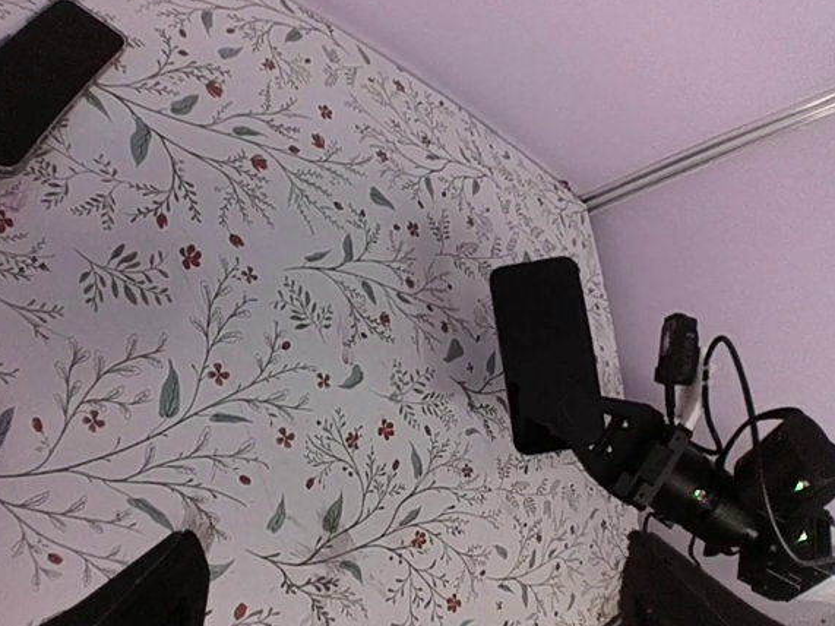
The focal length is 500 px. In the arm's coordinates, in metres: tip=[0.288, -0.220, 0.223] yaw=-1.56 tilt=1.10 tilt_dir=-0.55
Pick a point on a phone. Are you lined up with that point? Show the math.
Phone: at (540, 307)
Where the gripper would land if lowered vertically: (128, 518)
Offset right in the picture ≈ 0.236 m
Offset up in the picture ≈ 0.165 m
Picture right, in the arm's axes = (cos(yaw), sin(yaw)) = (cos(-1.56), sin(-1.56)) = (0.011, -1.000)
Picture up, in the arm's axes = (-sin(yaw), cos(yaw)) = (1.000, 0.011)
Move = offset right × picture right + offset up × picture up = 0.236 × (0.011, -1.000) + 0.165 × (1.000, 0.011) = (0.168, -0.234) m
Goal = tip + move = (0.288, -0.220) + (0.168, -0.234) = (0.456, -0.454) m
Length of the move = √(0.168² + (-0.234)²) = 0.288 m
Lined up (within 0.02 m)? 0.288 ≥ 0.02, so no
